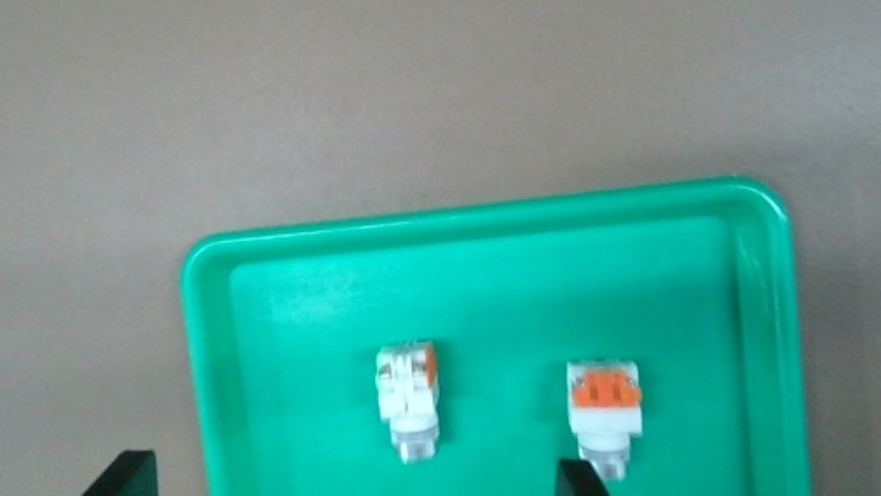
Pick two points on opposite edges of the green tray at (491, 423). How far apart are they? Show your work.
Physical size ~ 33.4 cm
Opposite edges: (206, 456), (801, 389)
Size in the image = sqrt((801 - 206)**2 + (456 - 389)**2) = 599 px
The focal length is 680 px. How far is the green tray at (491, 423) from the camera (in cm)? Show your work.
Distance from the camera = focal length * physical size / size in the image = 680 * 33.4 / 599 = 37.9 cm
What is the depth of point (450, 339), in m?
0.401
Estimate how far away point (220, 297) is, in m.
0.411
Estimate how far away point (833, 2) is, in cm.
35.6
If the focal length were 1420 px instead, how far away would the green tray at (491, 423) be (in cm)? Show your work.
Distance from the camera = focal length * physical size / size in the image = 1420 * 33.4 / 599 = 79.2 cm
